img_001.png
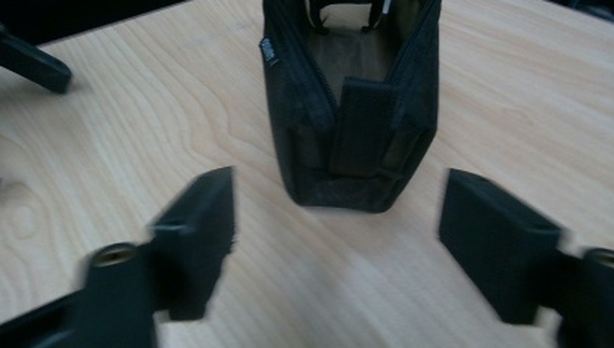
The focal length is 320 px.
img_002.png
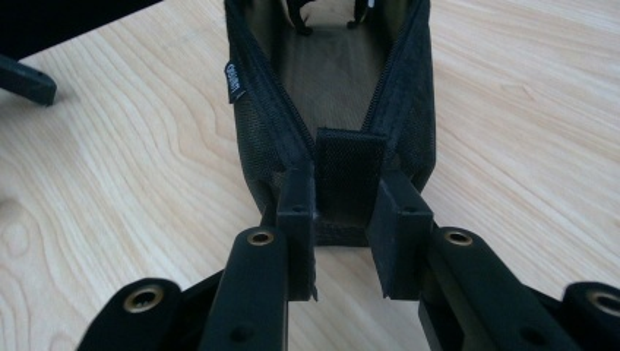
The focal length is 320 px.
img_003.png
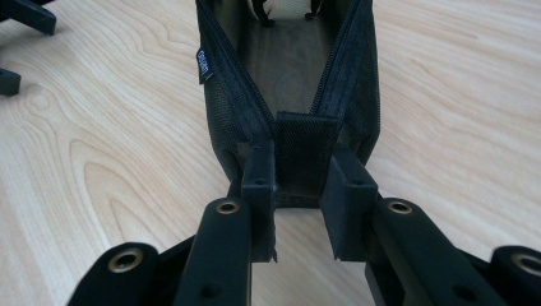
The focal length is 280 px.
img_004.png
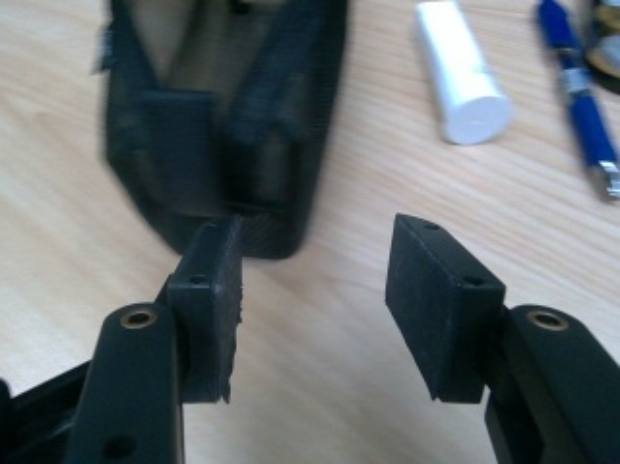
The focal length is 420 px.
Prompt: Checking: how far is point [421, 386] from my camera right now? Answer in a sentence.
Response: From where the picture was taken, point [421, 386] is about 5.4 in away.

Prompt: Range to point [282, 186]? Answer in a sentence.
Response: The distance between the camera and point [282, 186] comes out to 5.1 in.

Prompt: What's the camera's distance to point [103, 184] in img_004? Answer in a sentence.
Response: Seen from the camera, point [103, 184] in img_004 lies at a depth of 7.4 in.

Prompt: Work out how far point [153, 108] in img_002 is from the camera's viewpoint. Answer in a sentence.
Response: From the lens, point [153, 108] in img_002 is about 8.7 in away.

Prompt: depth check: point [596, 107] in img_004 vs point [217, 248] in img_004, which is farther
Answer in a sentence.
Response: Between point [217, 248] in img_004 and point [596, 107] in img_004, the one that lies farther from the camera is point [596, 107] in img_004.

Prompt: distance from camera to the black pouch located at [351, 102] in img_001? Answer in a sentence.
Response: In camera coordinates, the black pouch located at [351, 102] in img_001 has a depth of 4.3 in.

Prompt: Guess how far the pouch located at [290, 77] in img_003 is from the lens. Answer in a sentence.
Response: The photo places the pouch located at [290, 77] in img_003 at a depth of 8.1 in.

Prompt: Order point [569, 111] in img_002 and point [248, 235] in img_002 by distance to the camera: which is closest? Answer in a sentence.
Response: Of point [569, 111] in img_002 and point [248, 235] in img_002, the one in front from the camera's view is point [248, 235] in img_002.

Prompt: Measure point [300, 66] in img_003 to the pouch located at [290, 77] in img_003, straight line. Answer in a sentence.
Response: Point [300, 66] in img_003 and the pouch located at [290, 77] in img_003 sit about 0.5 in from each other.

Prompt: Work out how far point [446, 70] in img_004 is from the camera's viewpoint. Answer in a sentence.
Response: The camera is separated from point [446, 70] in img_004 by 7.8 in.

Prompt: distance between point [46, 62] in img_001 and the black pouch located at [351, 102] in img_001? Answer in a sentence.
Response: The distance separating point [46, 62] in img_001 and the black pouch located at [351, 102] in img_001 is roughly 8.9 in.

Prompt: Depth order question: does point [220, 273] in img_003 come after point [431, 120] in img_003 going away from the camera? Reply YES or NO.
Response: NO

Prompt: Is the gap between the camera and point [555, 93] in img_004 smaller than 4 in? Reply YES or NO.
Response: NO

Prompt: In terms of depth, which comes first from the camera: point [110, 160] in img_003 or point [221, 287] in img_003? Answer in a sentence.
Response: Point [110, 160] in img_003 and point [221, 287] in img_003 differ in depth, and the closer of them is point [221, 287] in img_003.

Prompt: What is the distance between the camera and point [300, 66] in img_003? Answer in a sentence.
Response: In camera coordinates, point [300, 66] in img_003 has a depth of 8.3 in.

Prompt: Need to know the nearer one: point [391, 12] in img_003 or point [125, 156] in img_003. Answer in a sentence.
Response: Comparing how far point [391, 12] in img_003 and point [125, 156] in img_003 are from the camera, the nearer is point [125, 156] in img_003.

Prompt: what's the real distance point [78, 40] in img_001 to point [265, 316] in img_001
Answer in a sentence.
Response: A string stretched from point [78, 40] in img_001 to point [265, 316] in img_001 would measure 11.6 in.

